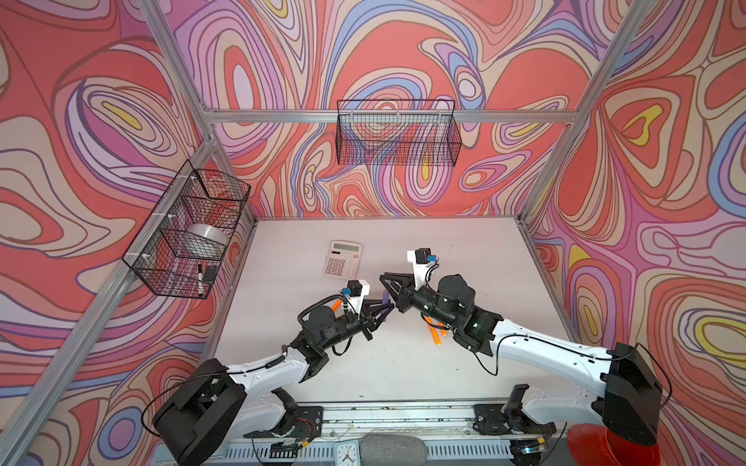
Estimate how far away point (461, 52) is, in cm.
82.5
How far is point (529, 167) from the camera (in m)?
1.111
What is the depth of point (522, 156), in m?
1.081
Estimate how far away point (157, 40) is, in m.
0.739
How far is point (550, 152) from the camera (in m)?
1.063
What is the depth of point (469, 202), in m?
1.241
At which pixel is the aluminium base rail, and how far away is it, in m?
(438, 420), 0.760 m
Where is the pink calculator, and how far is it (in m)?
(342, 261), 1.063 m
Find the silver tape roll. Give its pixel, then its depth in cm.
(213, 234), 74.6 cm
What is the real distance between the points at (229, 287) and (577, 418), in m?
1.078
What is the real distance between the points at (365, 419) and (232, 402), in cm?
44.9
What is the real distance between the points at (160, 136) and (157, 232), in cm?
27.1
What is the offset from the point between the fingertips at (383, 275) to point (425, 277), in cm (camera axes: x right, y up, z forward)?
9.5, 0.4, -5.9
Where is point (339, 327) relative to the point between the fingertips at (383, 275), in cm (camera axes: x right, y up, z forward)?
-10.6, -11.8, -4.0
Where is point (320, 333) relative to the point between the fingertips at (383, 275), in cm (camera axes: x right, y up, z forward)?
-13.8, -11.4, -9.8
